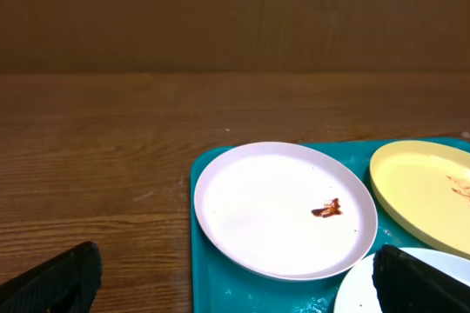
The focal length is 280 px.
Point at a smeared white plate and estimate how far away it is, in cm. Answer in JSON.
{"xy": [280, 209], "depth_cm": 30.6}
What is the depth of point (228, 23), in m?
0.542
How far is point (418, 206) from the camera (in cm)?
32.1
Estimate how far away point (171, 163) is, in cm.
36.0
